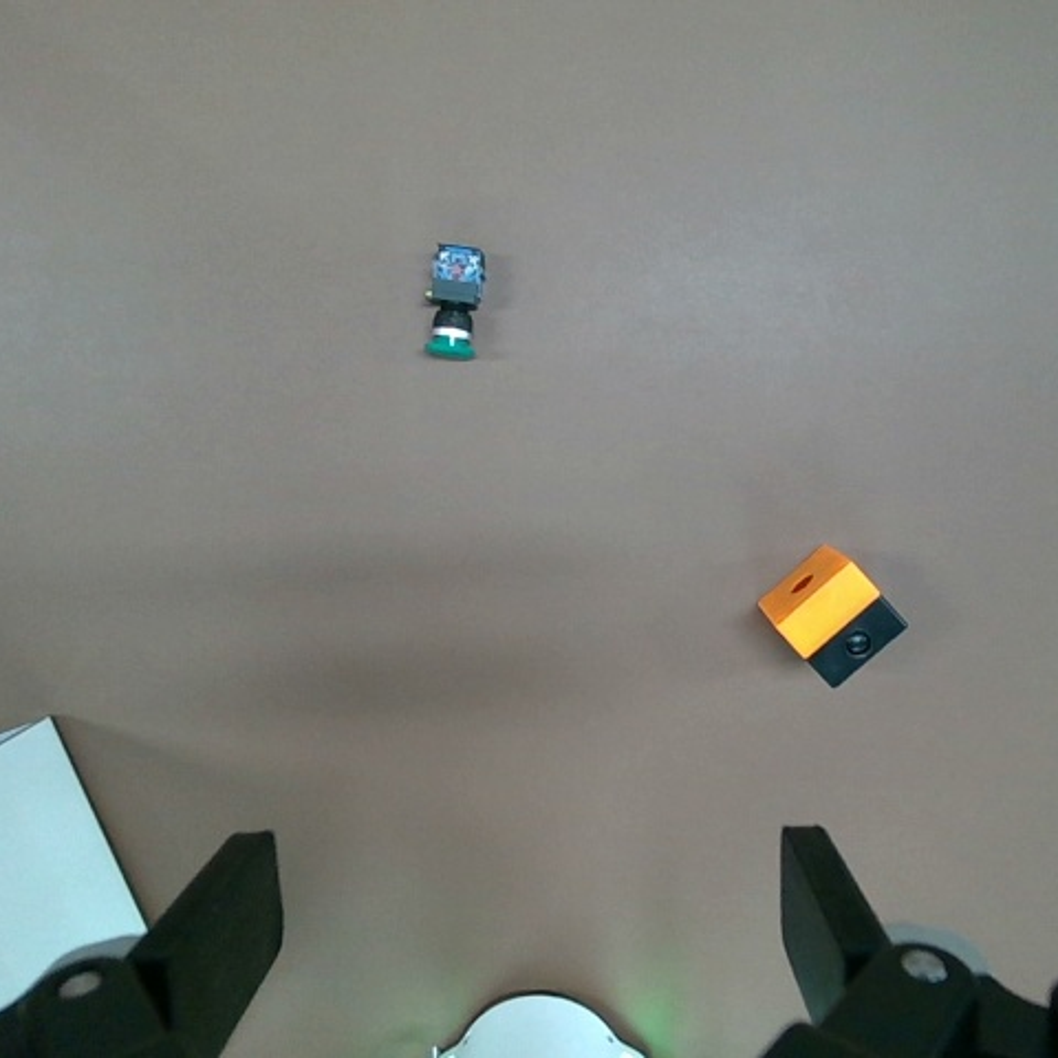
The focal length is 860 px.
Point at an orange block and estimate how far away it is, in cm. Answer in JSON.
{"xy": [825, 594], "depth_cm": 60.8}
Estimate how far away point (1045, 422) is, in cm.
65.7
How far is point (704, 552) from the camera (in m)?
0.68
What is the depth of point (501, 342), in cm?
65.3
